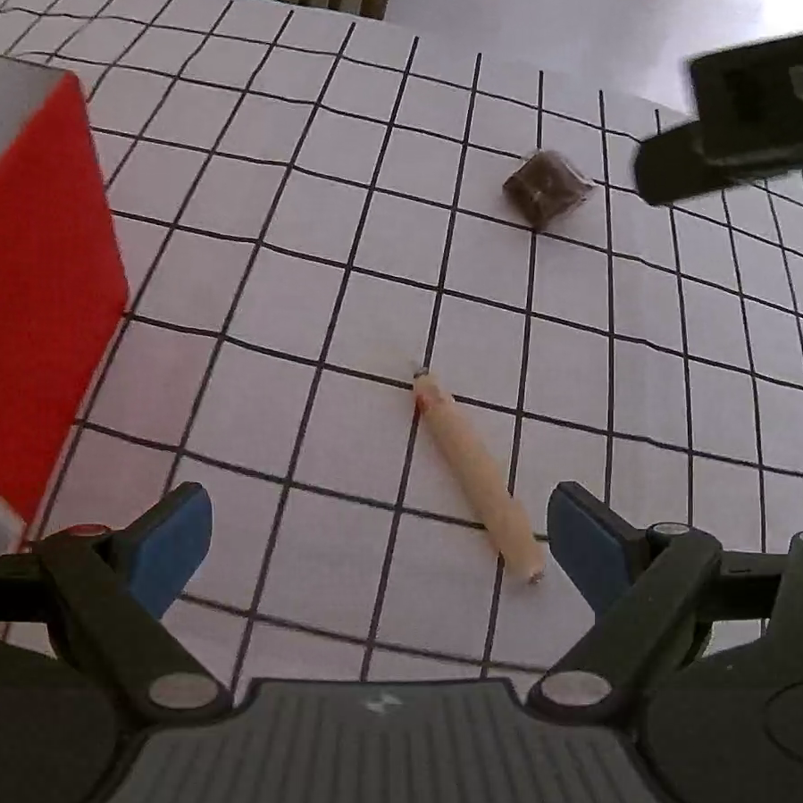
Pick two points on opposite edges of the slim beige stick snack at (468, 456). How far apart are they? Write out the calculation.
Physical span ≈ 8.0 cm
Opposite edges: (420, 372), (539, 580)
Span in pixels = √((539 − 420)² + (580 − 372)²) = 240 px
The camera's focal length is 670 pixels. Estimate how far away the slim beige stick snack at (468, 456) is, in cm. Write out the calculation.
Distance = focal length × physical span ÷ span in pixels = 670 × 8.0 ÷ 240 = 22.3 cm
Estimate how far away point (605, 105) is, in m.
0.35
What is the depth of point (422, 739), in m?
0.05
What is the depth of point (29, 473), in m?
0.18
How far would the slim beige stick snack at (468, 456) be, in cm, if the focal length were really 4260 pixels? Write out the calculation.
Distance = focal length × physical span ÷ span in pixels = 4260 × 8.0 ÷ 240 = 142.0 cm
